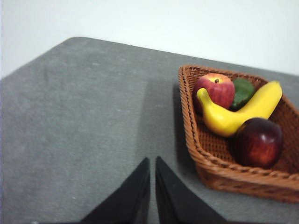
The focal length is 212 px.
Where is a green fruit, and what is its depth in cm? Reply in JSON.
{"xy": [244, 91], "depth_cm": 38.5}
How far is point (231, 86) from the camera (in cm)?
34.9
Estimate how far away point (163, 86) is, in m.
0.474
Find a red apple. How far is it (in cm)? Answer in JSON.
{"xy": [215, 89], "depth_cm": 33.8}
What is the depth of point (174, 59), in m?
0.649
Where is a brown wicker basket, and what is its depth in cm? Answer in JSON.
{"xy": [205, 154], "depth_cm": 21.5}
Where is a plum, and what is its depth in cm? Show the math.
Location: (259, 143)
Opposite edges: (232, 139), (282, 146)
Apparent size = sqrt((282 - 232)^2 + (146 - 139)^2) = 50 px
Real size: about 6.4 cm
Distance from the camera = focal length * real size / apparent size = 212 * 6.4 / 50 = 27.1 cm
